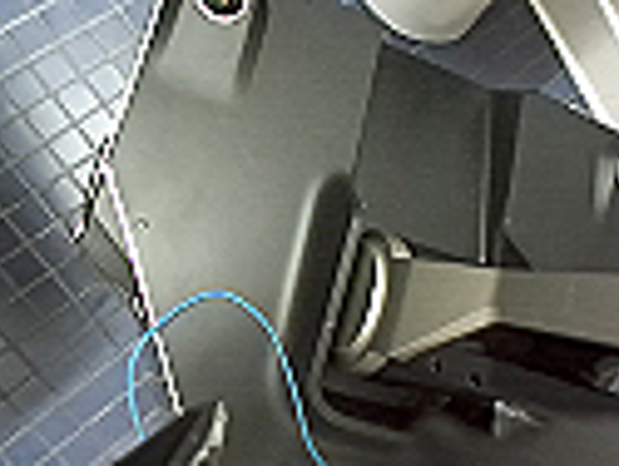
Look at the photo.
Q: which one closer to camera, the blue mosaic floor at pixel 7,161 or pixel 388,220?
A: Of pixel 388,220 and the blue mosaic floor at pixel 7,161, the one nearer the lens is pixel 388,220.
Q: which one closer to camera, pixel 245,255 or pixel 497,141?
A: Of pixel 497,141 and pixel 245,255, the one nearer the lens is pixel 245,255.
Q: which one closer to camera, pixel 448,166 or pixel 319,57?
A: Of pixel 319,57 and pixel 448,166, the one nearer the lens is pixel 319,57.
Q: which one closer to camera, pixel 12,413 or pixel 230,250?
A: Of pixel 230,250 and pixel 12,413, the one nearer the lens is pixel 230,250.
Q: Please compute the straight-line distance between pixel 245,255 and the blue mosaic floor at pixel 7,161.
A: Pixel 245,255 and the blue mosaic floor at pixel 7,161 are 430 millimetres apart.
